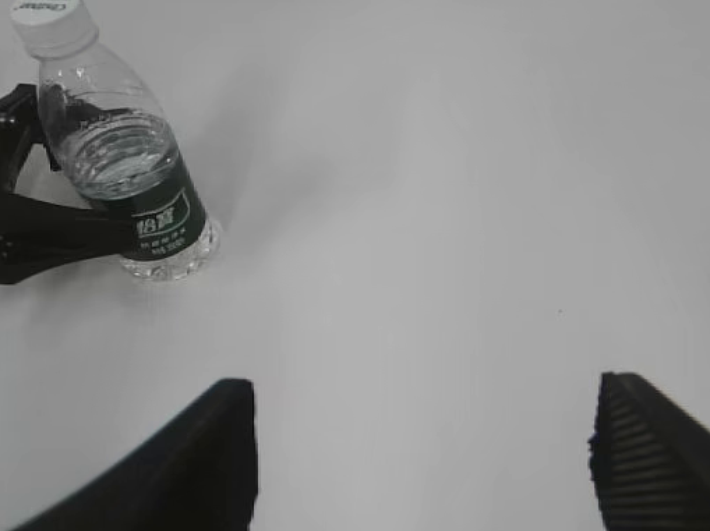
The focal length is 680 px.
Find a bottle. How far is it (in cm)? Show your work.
Pixel: (112, 141)
Edge pixels: (59, 161), (157, 106)
Span in the image = √((157 − 59)² + (161 − 106)²) = 112 px
Actual span ≈ 5.7 cm
Depth = focal length × actual span / span in the image = 680 × 5.7 / 112 = 34.6 cm
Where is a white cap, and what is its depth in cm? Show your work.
Pixel: (56, 27)
Edge pixels: (22, 39), (84, 6)
Span in the image = √((84 − 22)² + (39 − 6)²) = 70 px
Actual span ≈ 3.1 cm
Depth = focal length × actual span / span in the image = 680 × 3.1 / 70 = 30.1 cm
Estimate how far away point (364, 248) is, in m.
0.440
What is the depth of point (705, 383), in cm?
37.8
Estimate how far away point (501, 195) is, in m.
0.465
